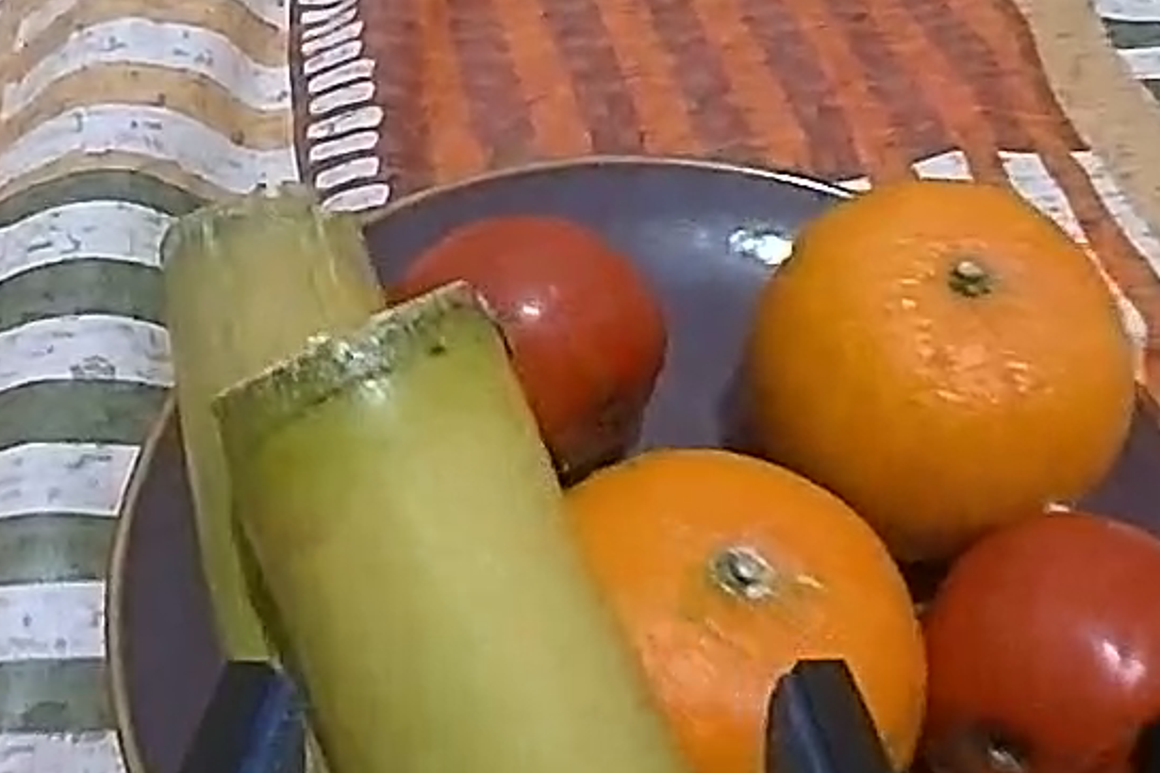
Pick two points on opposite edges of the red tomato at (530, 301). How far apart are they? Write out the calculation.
True span ≈ 4.3 cm
Opposite edges: (458, 229), (642, 413)
Apparent span = √((642 - 458)² + (413 - 229)²) = 260 px
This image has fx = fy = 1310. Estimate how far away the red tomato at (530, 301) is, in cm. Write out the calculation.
Depth = focal length · true span / apparent span = 1310 · 4.3 / 260 = 21.7 cm
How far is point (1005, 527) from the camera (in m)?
0.192
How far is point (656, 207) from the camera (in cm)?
25.7
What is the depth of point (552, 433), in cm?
20.8
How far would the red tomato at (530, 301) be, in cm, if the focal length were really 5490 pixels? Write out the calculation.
Depth = focal length · true span / apparent span = 5490 · 4.3 / 260 = 90.8 cm
